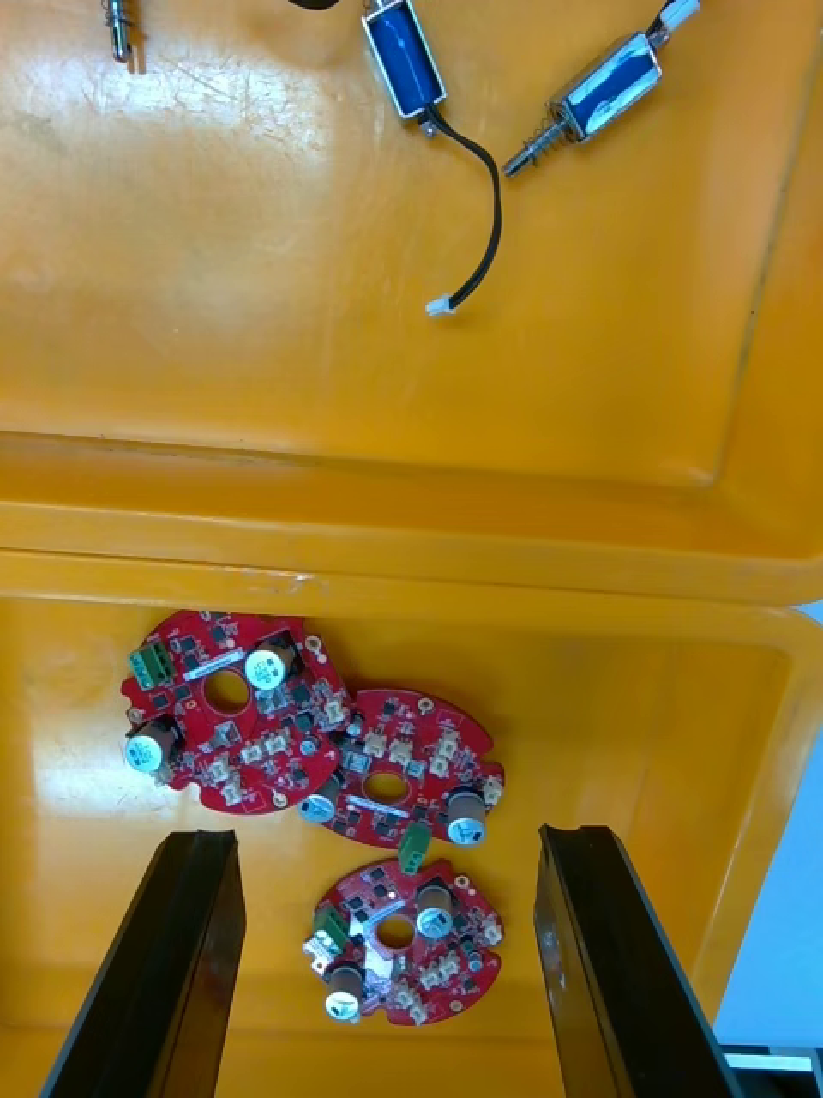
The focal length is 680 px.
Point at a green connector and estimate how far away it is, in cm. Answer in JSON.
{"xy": [415, 841], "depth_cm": 29.5}
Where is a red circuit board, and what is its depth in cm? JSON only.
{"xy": [282, 748], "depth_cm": 26.6}
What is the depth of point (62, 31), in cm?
20.8
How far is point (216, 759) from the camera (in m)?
0.272
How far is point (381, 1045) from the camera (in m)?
0.343
